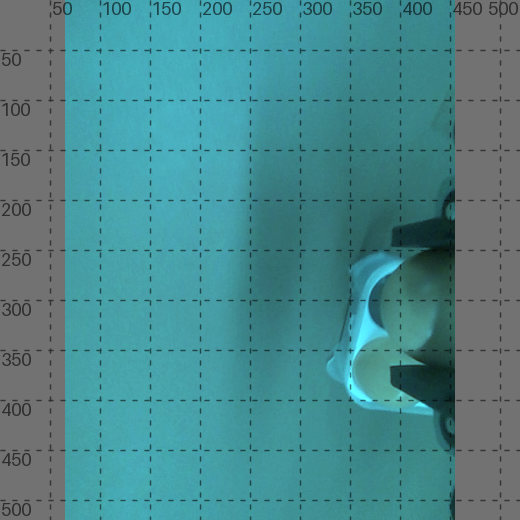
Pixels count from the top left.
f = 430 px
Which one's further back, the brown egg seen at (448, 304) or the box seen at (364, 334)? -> Of the brown egg seen at (448, 304) and the box seen at (364, 334), the camera is farther from the box.
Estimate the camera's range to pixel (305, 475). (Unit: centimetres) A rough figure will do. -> Pixel (305, 475) is at a depth of 33cm.
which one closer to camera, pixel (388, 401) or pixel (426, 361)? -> Pixel (388, 401) and pixel (426, 361) differ in depth, and the closer of them is pixel (426, 361).
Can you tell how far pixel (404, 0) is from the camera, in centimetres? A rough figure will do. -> The depth of pixel (404, 0) is 27cm.
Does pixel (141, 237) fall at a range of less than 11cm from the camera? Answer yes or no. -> no
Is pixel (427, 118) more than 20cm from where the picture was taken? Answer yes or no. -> yes
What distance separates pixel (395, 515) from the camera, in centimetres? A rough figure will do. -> Pixel (395, 515) sits 34cm from the camera.
